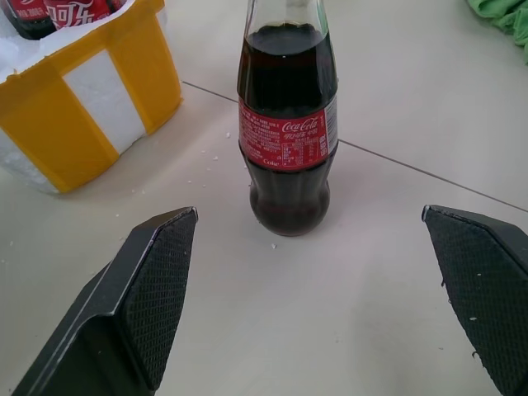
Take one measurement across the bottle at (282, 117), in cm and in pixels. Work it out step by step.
Real size ~ 4.8 cm
Edge pixels: (239, 118), (336, 117)
Size in the image = sqrt((336 - 239)**2 + (118 - 117)**2) = 97 px
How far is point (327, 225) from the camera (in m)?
0.243
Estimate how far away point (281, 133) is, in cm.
15.4
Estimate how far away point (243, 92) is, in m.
0.156
